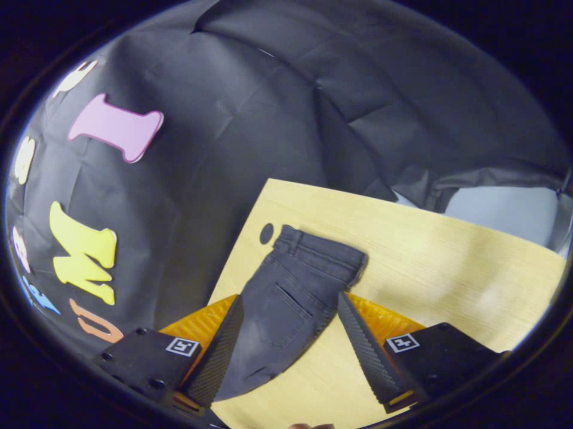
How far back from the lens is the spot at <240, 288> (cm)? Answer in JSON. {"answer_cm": 42.7}
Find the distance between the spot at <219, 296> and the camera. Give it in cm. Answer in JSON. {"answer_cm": 51.4}
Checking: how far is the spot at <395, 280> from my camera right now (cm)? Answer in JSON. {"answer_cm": 17.3}
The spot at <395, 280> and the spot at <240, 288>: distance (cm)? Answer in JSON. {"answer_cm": 36.5}
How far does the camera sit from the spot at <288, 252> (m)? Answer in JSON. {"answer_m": 0.299}
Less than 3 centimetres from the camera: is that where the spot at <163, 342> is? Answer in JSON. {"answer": false}
